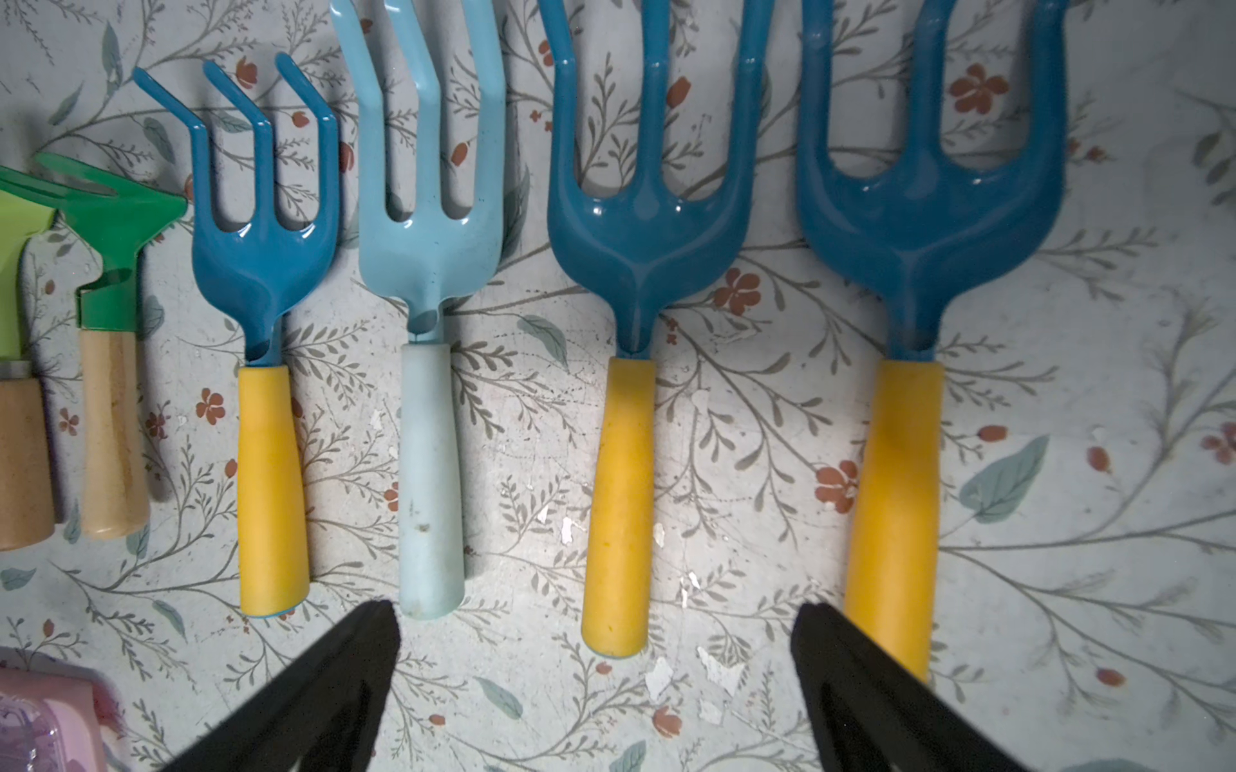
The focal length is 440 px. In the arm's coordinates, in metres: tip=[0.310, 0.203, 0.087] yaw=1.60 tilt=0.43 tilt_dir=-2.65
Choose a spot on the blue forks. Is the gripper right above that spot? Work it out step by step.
Blue forks: at (646, 221)
Spot straight below the gripper: (638, 516)
Offset right in the image ≈ 0.000 m
Offset up in the image ≈ 0.098 m
Image right, in the arm's axes = (cos(yaw), sin(yaw)) = (cos(1.60), sin(1.60)) = (-0.029, 1.000)
Image up, in the arm's axes = (-sin(yaw), cos(yaw)) = (-1.000, -0.029)
Move = offset right * image right + offset up * image up = 0.000 * (-0.029, 1.000) + 0.098 * (-1.000, -0.029) = (-0.098, -0.003) m
Target = tip + move = (0.310, 0.203) + (-0.098, -0.003) = (0.212, 0.200) m
Distance to move = sqrt((-0.098)^2 + (-0.003)^2) = 0.098 m
Lined up (within 0.02 m)? 0.098 >= 0.02, so no
